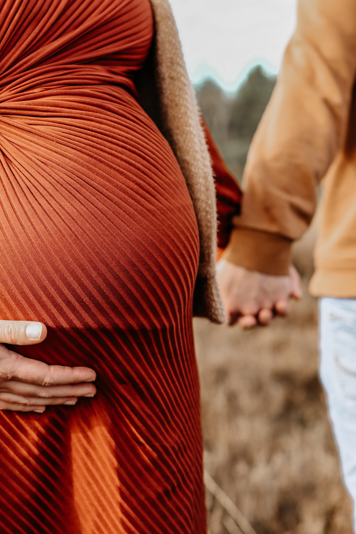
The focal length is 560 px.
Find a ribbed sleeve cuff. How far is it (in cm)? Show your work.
Position in the image: (259, 251)
Edge pixels: (228, 243), (290, 259)
Size in pixels = sqrt((290 - 228)^2 + (259 - 243)^2) = 64 px
Actual size ≈ 9.0 cm
Distance from the camera = focal length * actual size / size in pixels = 560 * 9.0 / 64 = 78.8 cm
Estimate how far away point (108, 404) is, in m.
0.56
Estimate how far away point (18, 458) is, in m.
0.56
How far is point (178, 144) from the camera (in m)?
0.61
